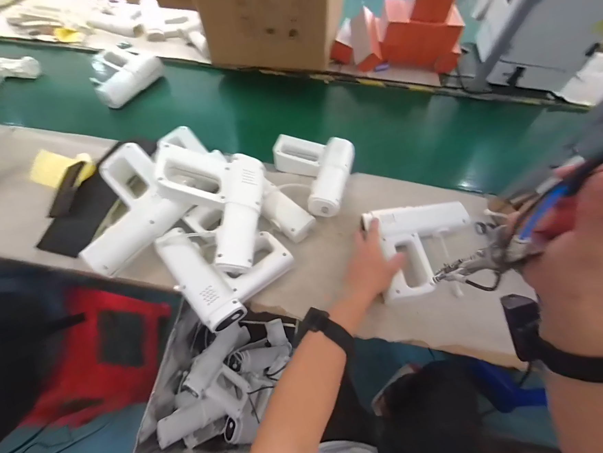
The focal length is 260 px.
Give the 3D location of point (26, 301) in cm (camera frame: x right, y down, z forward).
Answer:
(-63.8, 17.3, 60.1)

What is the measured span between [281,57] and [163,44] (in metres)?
0.48

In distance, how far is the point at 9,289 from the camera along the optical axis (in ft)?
1.88

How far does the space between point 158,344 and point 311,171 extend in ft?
2.77

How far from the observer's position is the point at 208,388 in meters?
0.75

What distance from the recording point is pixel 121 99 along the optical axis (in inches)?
29.96

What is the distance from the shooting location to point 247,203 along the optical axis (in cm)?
46.1

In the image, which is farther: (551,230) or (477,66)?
(477,66)

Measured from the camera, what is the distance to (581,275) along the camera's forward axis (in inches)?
7.33

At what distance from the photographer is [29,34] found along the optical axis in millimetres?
933

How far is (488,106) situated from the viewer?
840mm

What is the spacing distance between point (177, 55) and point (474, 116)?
1.00 m

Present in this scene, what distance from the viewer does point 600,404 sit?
256 millimetres

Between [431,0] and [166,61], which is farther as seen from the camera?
[166,61]

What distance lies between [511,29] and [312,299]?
2.716ft

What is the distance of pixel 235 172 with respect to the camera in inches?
18.72

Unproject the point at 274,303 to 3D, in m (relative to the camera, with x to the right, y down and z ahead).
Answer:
(-0.050, 0.143, 0.481)

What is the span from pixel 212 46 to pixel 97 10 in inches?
24.48

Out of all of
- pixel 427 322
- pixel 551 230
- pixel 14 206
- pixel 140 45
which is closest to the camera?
pixel 551 230

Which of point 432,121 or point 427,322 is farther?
point 432,121

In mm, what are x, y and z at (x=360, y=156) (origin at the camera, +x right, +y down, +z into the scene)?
(266, -312, 1164)

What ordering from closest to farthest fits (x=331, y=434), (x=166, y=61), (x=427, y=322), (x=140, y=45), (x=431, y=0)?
(x=427, y=322), (x=331, y=434), (x=431, y=0), (x=166, y=61), (x=140, y=45)

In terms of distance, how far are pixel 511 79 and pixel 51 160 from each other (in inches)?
48.98
